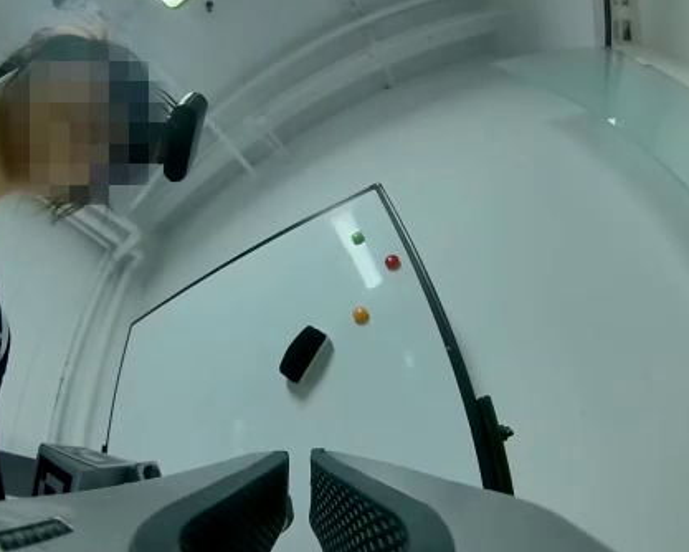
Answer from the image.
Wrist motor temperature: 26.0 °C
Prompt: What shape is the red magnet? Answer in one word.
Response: Round

Prompt: how far away is pixel <400, 215> from the camera in this shot
Response: approx. 107.0 cm

Prompt: What's the distance from my viewpoint to the board at <247, 351>?
Response: approx. 52.3 cm

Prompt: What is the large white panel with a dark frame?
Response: It is a whiteboard.

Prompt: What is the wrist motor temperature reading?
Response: 26.0 °C

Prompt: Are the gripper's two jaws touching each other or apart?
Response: The two jaws are slightly apart.

